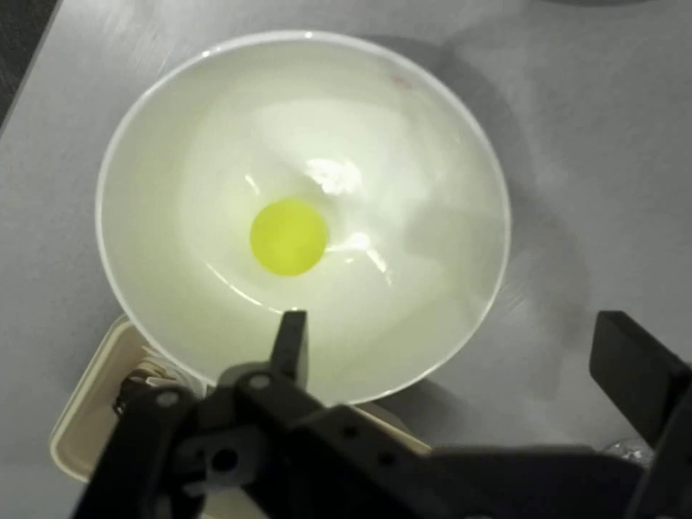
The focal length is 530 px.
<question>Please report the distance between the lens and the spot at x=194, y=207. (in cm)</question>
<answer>It's roughly 27 cm from the lens.</answer>
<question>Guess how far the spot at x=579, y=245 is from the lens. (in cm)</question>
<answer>About 31 cm.</answer>
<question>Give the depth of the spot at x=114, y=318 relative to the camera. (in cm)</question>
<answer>It's roughly 34 cm from the lens.</answer>
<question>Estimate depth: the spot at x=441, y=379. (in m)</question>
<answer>The spot at x=441, y=379 sits about 0.36 m away.</answer>
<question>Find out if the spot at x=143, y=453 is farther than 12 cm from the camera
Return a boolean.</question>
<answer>False</answer>
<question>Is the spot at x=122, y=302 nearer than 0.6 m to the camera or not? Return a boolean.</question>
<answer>True</answer>
